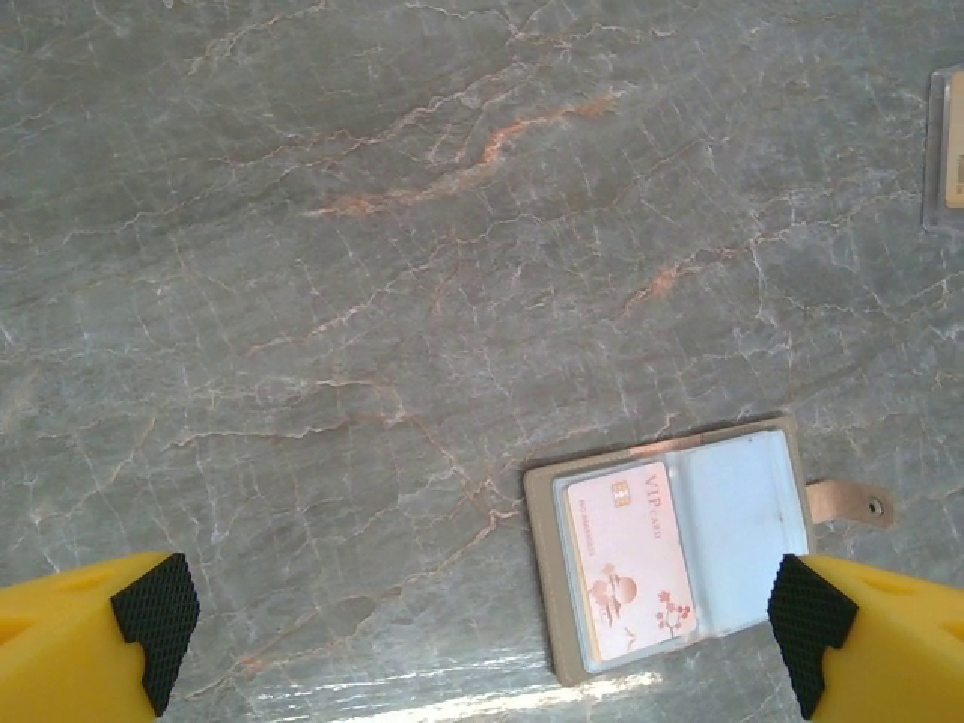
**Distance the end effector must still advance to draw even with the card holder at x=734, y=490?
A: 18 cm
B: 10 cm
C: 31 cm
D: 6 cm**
A

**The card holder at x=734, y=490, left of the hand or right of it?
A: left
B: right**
B

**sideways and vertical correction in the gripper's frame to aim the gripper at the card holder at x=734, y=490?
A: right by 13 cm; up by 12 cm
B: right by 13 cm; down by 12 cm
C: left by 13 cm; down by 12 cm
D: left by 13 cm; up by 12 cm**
B

